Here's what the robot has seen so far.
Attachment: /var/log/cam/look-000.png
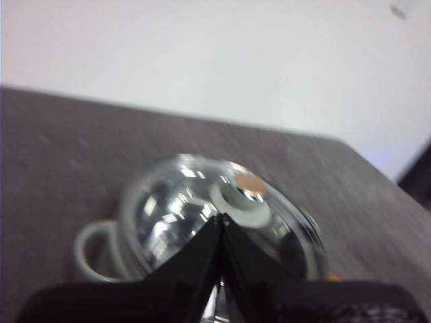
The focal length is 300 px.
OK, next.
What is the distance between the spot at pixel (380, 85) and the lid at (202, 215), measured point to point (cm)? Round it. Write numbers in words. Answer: ninety-eight centimetres
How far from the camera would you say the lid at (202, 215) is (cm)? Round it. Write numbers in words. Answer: thirty-nine centimetres
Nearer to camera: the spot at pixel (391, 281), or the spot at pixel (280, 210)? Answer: the spot at pixel (280, 210)
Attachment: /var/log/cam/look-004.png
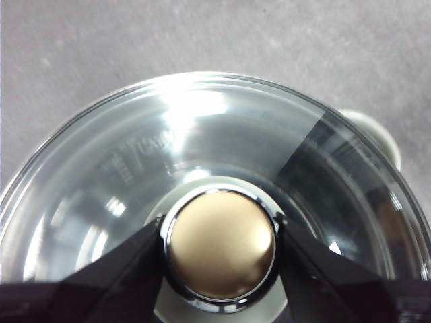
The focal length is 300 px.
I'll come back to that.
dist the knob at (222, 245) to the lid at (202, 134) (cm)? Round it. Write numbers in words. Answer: ten centimetres
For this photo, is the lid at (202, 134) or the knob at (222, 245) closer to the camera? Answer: the knob
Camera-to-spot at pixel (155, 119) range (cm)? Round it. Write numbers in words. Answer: nineteen centimetres
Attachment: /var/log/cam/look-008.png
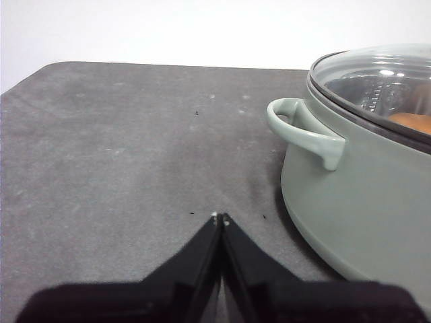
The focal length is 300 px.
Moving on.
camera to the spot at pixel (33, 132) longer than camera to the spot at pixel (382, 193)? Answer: yes
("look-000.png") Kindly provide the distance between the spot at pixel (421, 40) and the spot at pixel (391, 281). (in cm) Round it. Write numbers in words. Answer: eighty-four centimetres
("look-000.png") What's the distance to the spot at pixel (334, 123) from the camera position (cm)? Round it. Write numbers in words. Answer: one hundred thirteen centimetres
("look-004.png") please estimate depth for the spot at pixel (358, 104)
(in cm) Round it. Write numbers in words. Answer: thirty-eight centimetres
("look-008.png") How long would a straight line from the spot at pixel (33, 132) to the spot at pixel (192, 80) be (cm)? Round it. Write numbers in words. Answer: thirty-three centimetres
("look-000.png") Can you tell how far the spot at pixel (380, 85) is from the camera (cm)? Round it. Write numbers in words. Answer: one hundred nine centimetres
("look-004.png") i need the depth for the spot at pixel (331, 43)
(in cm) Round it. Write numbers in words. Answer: forty-two centimetres
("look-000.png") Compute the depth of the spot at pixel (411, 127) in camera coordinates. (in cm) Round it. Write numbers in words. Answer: one hundred thirty-four centimetres
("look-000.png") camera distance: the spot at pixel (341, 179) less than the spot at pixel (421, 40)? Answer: yes
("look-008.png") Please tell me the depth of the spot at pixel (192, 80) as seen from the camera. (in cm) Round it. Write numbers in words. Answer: sixty-five centimetres
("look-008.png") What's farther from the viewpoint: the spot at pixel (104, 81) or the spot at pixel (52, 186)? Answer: the spot at pixel (104, 81)
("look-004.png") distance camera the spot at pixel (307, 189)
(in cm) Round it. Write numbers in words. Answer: nineteen centimetres
